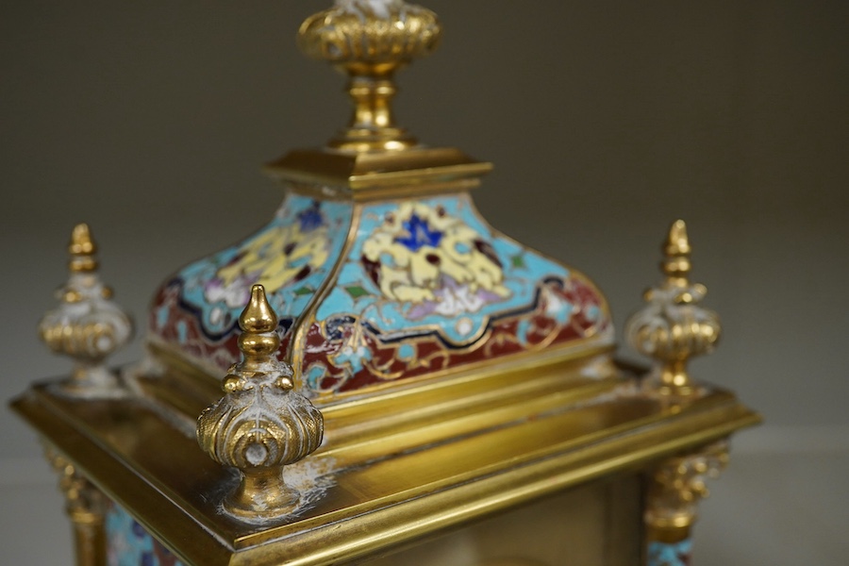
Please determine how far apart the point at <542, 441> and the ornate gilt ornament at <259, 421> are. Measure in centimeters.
7.9 centimeters
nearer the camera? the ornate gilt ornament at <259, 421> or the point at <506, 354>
The ornate gilt ornament at <259, 421>
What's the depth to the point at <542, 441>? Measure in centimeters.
36.6 centimeters
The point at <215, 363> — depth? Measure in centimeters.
37.1 centimeters
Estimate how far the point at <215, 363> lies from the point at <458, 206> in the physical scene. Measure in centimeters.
7.8 centimeters
